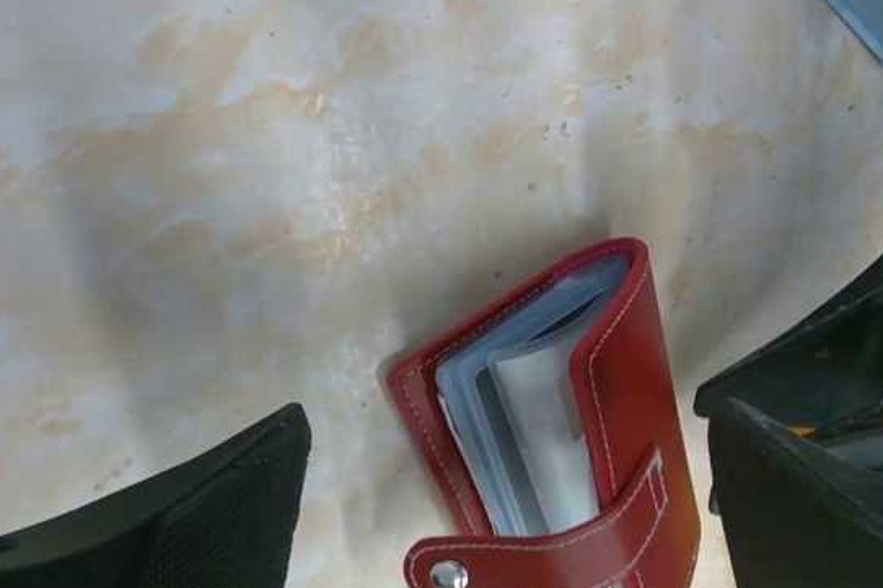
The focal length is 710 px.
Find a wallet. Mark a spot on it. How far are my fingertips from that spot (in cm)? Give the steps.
Where the fingertips would meet: at (513, 417), depth ≈ 14.9 cm
Wallet: at (533, 398), depth ≈ 18.3 cm
Ahead = object depth - fingertip depth = 18.3 - 14.9 = 3.4 cm
Right of the fingertips ≈ 0.5 cm
Down from the fingertips ≈ -0.1 cm
Distance = √(ahead² + right² + down²) = √(3.4² + 0.5² + (-0.1)²) = 3.4 cm
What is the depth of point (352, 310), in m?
0.176
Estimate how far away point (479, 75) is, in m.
0.181
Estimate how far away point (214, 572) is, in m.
0.100
